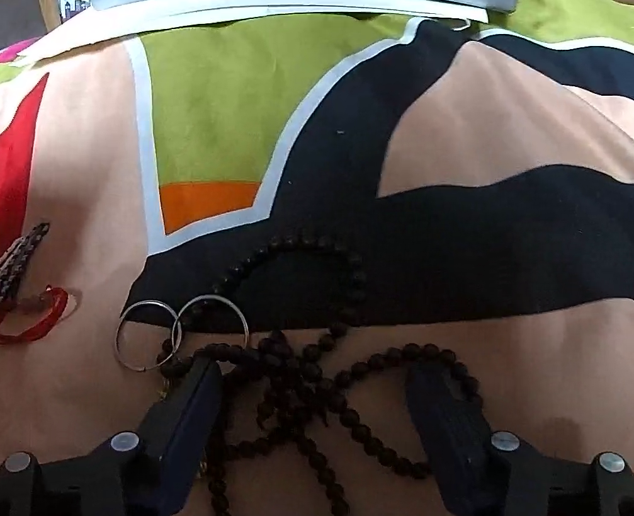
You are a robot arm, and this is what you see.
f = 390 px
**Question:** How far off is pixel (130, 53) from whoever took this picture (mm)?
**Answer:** 193 mm

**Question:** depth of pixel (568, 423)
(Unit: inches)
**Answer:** 4 in

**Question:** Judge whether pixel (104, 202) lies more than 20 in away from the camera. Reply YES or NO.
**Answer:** NO

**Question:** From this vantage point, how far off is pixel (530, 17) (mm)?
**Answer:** 186 mm

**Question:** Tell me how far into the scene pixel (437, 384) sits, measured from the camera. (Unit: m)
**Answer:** 0.10 m

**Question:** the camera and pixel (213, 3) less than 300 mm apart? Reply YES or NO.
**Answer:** YES

